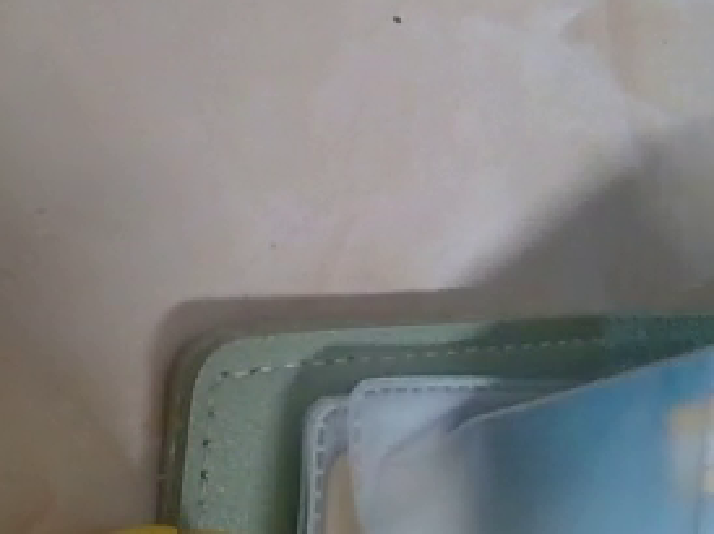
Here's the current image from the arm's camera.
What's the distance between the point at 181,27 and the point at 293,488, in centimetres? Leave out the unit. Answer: 4.4
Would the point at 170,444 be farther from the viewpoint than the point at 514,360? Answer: no
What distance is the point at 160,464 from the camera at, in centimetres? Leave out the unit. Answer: 9.4
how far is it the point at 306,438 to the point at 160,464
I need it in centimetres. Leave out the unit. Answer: 1.4
